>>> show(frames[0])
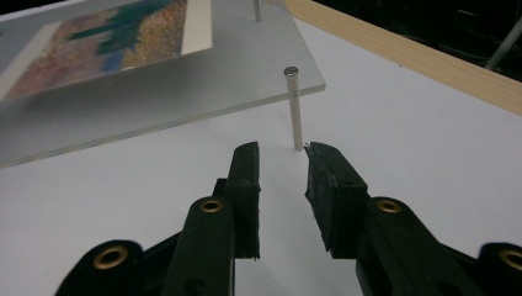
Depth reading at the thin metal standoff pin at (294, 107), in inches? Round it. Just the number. 7
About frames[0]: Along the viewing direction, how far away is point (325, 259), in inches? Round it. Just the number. 6
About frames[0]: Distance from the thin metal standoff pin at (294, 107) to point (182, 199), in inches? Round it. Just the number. 4
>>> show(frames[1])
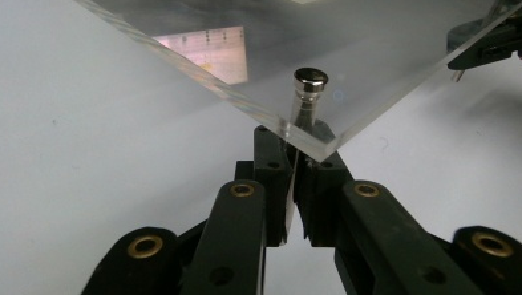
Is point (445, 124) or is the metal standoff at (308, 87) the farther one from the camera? point (445, 124)
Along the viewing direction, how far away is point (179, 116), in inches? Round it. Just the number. 7
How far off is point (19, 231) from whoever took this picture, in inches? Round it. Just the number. 5
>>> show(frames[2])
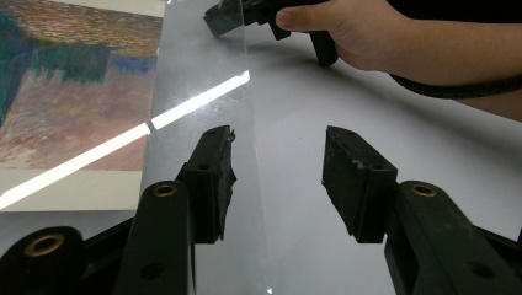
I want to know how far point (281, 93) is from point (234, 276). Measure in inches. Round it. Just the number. 7
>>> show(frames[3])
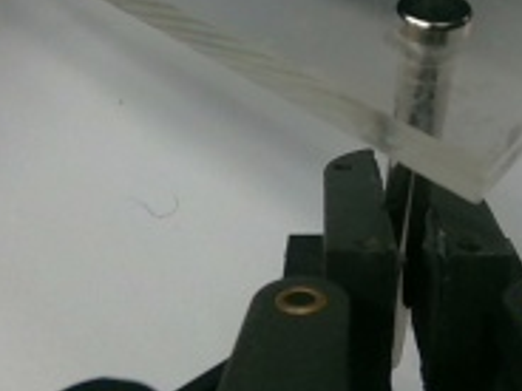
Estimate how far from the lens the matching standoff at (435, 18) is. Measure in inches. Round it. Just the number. 3
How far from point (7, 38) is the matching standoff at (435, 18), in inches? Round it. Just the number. 9
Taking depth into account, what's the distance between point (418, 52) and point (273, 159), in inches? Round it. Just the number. 4
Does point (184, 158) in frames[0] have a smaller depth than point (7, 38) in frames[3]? yes
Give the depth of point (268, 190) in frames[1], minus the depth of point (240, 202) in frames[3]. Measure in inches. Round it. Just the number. -4
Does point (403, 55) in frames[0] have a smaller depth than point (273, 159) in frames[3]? no
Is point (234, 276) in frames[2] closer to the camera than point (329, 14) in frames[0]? yes
